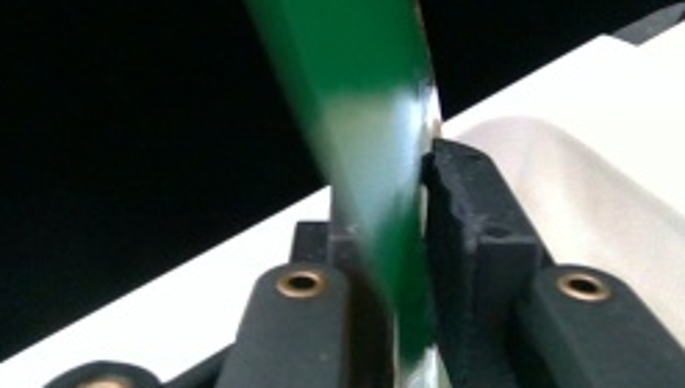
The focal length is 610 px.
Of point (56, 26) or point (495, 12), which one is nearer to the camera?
point (56, 26)

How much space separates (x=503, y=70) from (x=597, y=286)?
43.14 inches

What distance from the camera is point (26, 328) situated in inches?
42.33

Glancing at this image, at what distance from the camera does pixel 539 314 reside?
0.07 m

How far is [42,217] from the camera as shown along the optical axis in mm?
948

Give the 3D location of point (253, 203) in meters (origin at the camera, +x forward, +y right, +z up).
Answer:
(1.049, -0.152, -0.015)

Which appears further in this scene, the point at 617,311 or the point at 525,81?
the point at 525,81

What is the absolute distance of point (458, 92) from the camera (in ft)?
3.61

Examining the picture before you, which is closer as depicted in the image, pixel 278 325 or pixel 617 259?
pixel 278 325

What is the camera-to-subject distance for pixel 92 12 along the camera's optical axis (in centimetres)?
79.0

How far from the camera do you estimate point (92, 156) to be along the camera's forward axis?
2.988 ft

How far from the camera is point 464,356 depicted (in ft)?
0.26

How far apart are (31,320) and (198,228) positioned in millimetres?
333

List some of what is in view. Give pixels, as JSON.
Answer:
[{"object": "pouch", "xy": [342, 45]}]

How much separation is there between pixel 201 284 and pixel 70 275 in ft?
2.54

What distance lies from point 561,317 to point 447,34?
1.01 metres

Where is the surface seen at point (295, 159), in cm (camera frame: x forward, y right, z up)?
(102.0, -7.9, 6.0)

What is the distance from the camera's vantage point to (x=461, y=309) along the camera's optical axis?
78 millimetres
